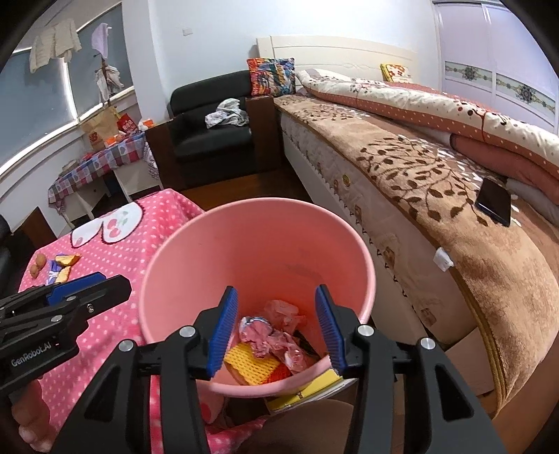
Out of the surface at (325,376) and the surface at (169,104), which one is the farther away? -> The surface at (169,104)
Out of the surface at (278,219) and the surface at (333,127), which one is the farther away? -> The surface at (333,127)
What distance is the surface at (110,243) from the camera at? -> 307 mm
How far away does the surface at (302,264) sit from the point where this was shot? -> 310 mm
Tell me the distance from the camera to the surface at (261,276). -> 343 mm
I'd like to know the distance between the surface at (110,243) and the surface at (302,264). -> 345 mm
